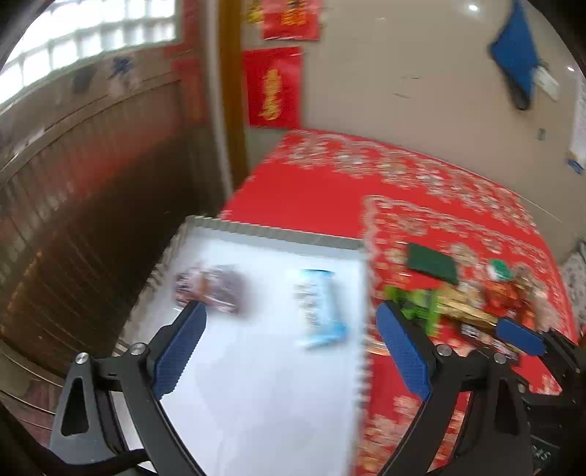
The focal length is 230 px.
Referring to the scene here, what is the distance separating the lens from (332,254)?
268mm

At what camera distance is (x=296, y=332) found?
0.213 metres

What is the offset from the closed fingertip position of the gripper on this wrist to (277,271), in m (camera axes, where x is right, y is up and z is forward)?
(-0.015, 0.000, 0.131)

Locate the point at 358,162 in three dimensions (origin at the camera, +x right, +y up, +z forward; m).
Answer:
(0.152, 0.178, 0.470)

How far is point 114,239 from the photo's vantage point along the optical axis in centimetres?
33.9

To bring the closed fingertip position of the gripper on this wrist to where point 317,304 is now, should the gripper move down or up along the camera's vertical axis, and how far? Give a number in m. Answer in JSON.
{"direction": "down", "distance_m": 0.025}

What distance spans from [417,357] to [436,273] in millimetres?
246

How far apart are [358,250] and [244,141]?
595 mm

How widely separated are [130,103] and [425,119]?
0.724 meters

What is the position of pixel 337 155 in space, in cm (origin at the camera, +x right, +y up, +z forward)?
(10.8, 20.0, 48.8)

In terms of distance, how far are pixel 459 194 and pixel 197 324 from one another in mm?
574

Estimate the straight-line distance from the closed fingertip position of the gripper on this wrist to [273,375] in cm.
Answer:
10.4

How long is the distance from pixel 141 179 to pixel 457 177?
30.77 inches

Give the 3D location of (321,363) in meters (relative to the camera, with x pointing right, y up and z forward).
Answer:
(0.029, -0.116, 0.191)

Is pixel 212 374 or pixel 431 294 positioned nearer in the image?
pixel 212 374

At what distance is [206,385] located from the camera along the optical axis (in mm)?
170

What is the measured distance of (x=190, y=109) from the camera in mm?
452

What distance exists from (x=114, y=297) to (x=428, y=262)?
566 millimetres

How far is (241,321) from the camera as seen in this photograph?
21.9 cm

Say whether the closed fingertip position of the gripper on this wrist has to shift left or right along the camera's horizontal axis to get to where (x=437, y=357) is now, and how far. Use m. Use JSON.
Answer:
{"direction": "right", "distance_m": 0.054}

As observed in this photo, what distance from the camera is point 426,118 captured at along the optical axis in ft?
1.604

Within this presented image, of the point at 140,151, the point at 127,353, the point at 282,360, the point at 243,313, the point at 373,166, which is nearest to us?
the point at 127,353

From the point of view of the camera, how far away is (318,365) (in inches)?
7.46

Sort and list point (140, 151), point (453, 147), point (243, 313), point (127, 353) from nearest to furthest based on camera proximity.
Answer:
point (127, 353) → point (243, 313) → point (140, 151) → point (453, 147)

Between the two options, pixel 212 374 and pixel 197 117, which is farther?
pixel 197 117

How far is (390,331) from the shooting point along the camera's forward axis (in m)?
0.090
